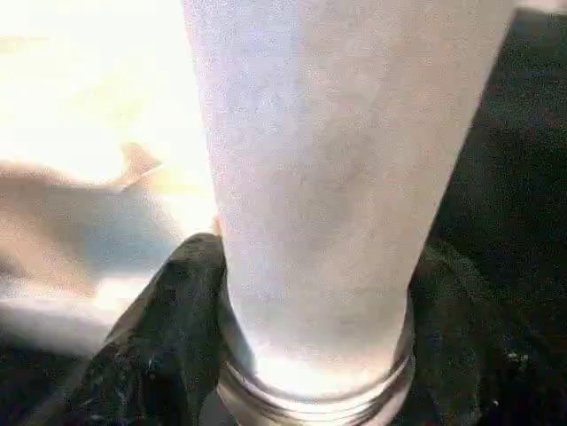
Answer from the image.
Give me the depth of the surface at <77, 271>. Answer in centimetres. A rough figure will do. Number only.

14

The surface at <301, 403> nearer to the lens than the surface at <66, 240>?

Yes.

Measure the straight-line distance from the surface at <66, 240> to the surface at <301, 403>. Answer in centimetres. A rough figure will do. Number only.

11

